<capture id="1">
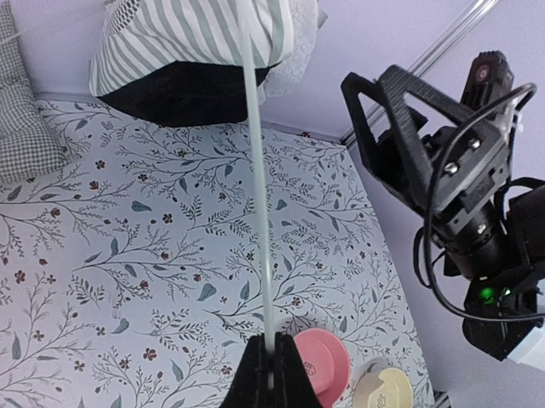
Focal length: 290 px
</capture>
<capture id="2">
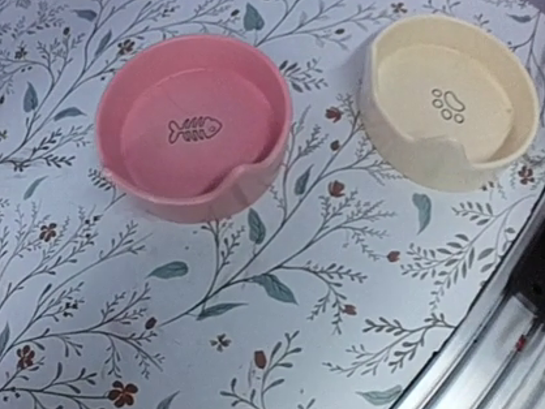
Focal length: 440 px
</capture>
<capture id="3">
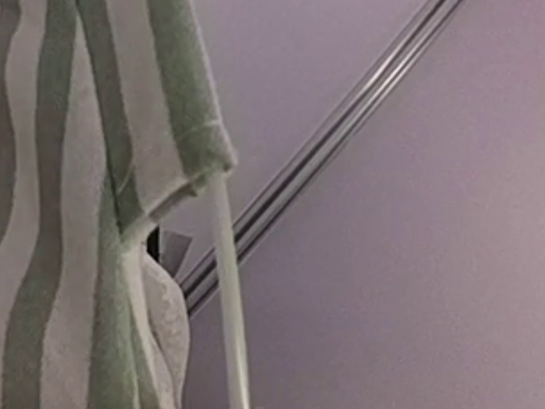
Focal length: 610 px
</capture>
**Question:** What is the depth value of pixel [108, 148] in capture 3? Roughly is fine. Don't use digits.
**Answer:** Eleven centimetres

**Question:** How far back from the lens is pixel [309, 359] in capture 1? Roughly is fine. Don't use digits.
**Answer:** Forty centimetres

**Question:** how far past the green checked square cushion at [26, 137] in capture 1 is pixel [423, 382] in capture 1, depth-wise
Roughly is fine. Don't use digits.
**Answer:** Nineteen centimetres

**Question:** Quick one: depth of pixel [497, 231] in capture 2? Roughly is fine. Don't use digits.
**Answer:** Twenty-eight centimetres

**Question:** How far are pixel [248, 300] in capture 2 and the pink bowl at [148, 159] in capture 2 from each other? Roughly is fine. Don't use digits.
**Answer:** Eleven centimetres

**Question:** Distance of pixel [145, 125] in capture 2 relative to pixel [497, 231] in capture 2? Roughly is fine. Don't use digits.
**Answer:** Twenty-five centimetres

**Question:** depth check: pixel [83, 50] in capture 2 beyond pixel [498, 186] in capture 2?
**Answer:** Yes

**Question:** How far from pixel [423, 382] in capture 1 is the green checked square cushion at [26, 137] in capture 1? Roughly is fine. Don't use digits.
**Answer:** Eighty-five centimetres

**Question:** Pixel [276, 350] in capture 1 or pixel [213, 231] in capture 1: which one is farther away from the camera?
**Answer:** Pixel [213, 231] in capture 1

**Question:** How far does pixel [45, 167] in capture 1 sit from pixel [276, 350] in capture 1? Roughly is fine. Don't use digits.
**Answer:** Forty centimetres

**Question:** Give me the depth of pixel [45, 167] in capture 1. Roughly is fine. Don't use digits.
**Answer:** Thirty-two centimetres

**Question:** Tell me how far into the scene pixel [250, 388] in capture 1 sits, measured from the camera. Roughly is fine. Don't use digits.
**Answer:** Six centimetres

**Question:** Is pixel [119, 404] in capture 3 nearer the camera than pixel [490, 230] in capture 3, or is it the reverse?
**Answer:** Pixel [119, 404] in capture 3

